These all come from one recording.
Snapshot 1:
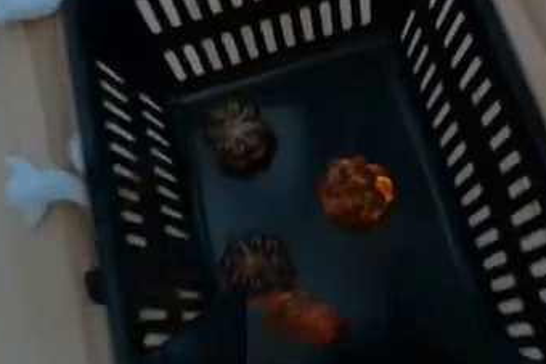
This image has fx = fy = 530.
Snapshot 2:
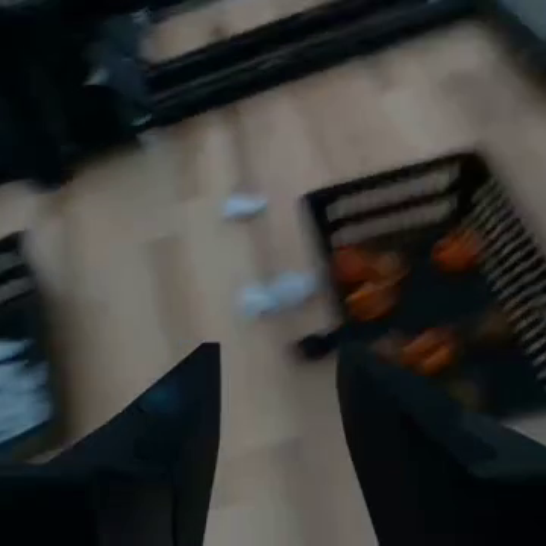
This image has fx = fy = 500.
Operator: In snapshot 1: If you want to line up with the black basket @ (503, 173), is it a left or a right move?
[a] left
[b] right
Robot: [b] right
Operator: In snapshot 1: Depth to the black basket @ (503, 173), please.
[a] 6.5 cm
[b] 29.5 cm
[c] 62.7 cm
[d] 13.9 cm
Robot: [d] 13.9 cm
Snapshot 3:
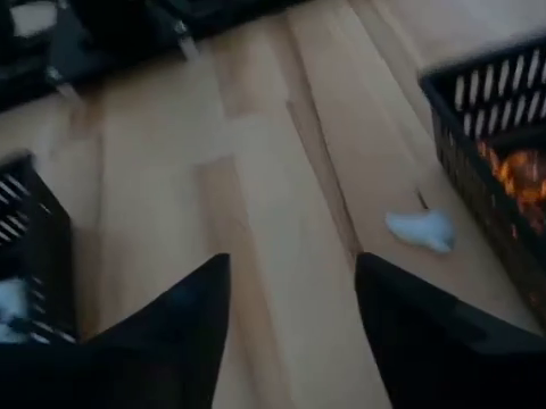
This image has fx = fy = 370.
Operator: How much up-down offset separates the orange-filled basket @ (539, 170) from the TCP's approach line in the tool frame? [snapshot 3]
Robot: up by 0.7 cm
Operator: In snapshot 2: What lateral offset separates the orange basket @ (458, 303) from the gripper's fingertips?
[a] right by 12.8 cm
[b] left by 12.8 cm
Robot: [a] right by 12.8 cm
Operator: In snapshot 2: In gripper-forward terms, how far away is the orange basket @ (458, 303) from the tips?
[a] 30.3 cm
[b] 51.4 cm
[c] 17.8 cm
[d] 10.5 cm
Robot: [c] 17.8 cm
